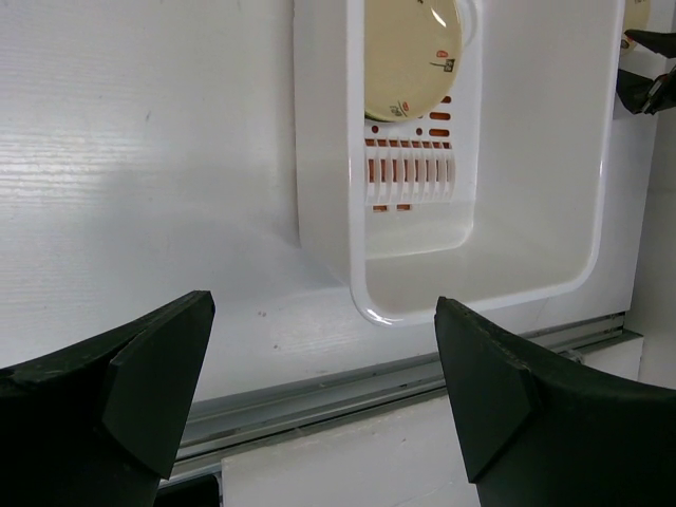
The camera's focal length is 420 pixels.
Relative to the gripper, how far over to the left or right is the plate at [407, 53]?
Should be 6.9 cm right.

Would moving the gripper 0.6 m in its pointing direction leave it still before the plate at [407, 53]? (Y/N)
N

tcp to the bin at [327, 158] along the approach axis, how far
About 16.8 cm along the axis.

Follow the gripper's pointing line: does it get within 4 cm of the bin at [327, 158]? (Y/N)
N

